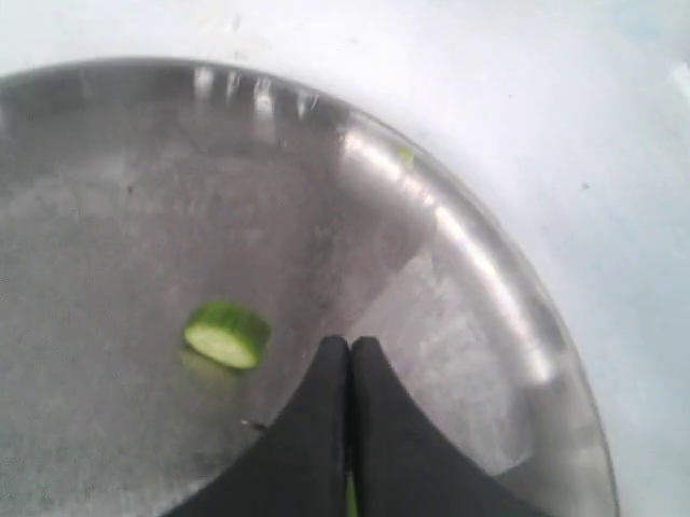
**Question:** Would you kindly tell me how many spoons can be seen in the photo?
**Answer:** There are no spoons to be seen in the photo.

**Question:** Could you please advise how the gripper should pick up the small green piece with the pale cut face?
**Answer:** Please grip it gently by its sides so that it isn't crushed and doesn't slip.

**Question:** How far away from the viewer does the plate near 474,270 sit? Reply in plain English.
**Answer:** The distance between the lens and the plate near 474,270 is 23.0 centimetres.

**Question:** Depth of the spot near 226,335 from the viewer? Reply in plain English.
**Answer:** Along the camera's viewing axis, the spot near 226,335 is 15.8 centimetres out.

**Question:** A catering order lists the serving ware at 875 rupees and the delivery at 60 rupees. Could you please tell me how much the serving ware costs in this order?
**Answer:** The serving ware costs 875 rupees.

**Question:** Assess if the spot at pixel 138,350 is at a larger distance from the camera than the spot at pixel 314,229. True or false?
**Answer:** False

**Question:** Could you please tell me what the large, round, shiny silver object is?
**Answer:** A metal plate or tray

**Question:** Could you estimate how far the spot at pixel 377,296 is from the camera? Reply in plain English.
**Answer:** The picture puts the spot at pixel 377,296 at a depth of 21.2 centimetres.

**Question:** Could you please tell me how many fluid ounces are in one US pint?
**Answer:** 16 US fluid ounces

